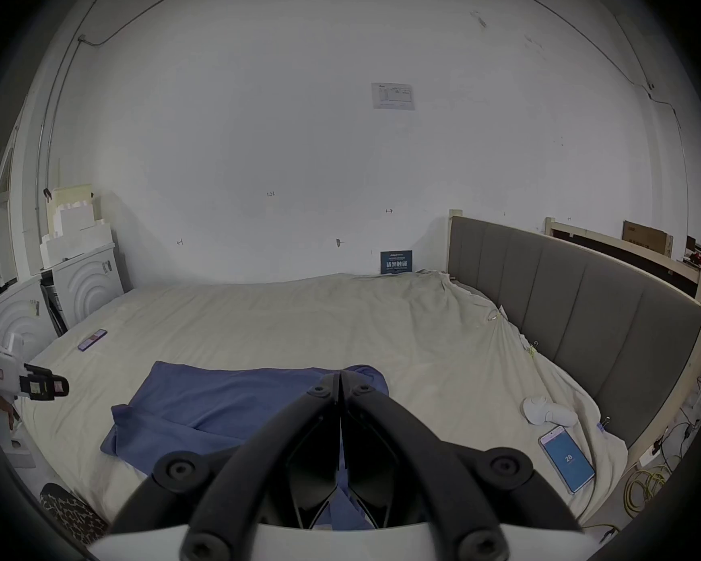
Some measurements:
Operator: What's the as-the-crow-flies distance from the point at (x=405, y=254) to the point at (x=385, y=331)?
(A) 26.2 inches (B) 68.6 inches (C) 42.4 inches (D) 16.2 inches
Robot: A
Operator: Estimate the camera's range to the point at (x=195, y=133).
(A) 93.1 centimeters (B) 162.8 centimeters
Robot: A
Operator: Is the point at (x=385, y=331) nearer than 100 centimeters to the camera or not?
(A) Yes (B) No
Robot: A
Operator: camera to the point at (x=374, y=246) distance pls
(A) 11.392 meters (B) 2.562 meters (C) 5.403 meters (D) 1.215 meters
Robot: D
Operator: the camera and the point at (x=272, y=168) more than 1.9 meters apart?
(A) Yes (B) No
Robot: B
